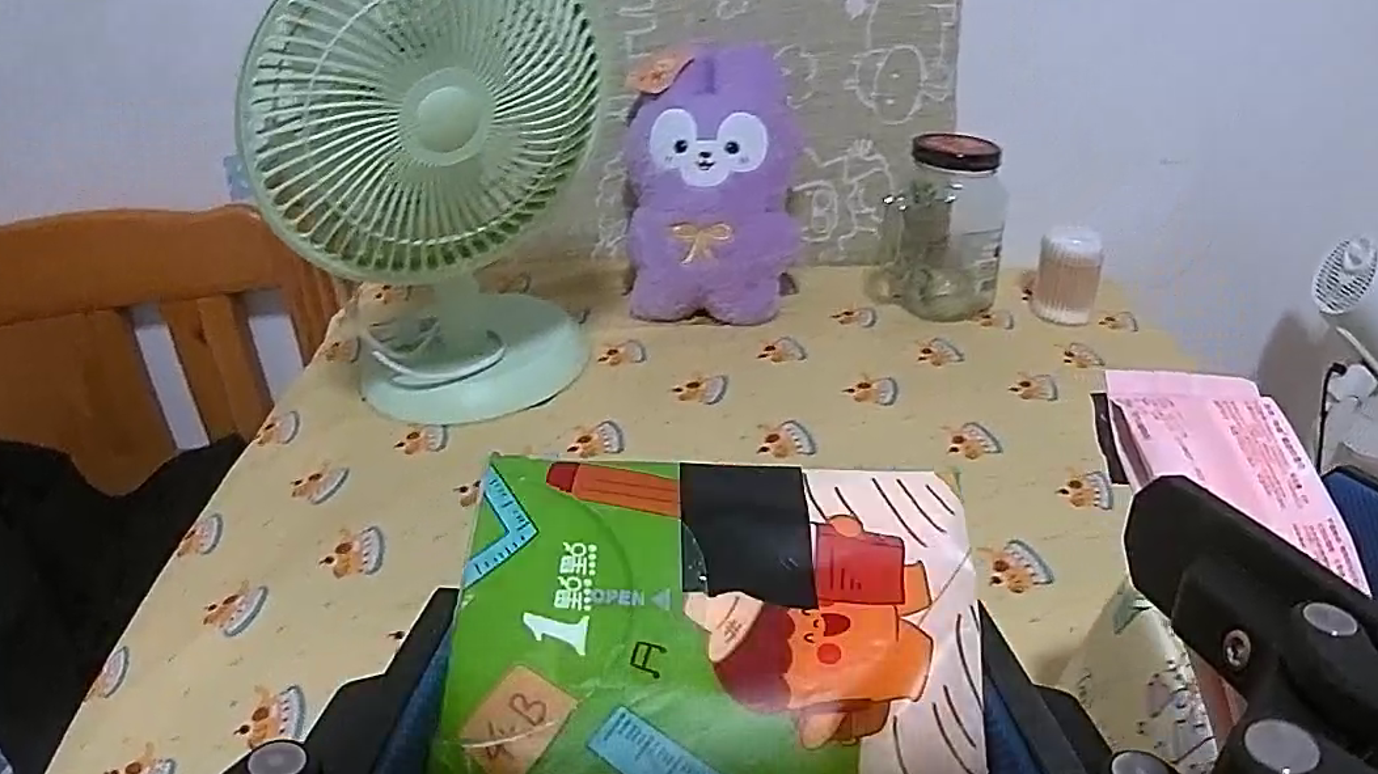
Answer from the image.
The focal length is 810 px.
Compared with the green fan, does the purple plush bunny need the focus ring turned more toward infinity?
Answer: Yes.
To blur out the green fan for privacy, which half of the image can stay sharp, right or left?
Answer: Right.
If the purple plush bunny were mistakenly moved to exactly where the green fan is, would it shift to the right or left?
Answer: Left.
If a second camera were placed far out along the first camera's view direction, facing back at it, which object would it see as more distant, the green fan or the purple plush bunny?
Answer: The green fan.
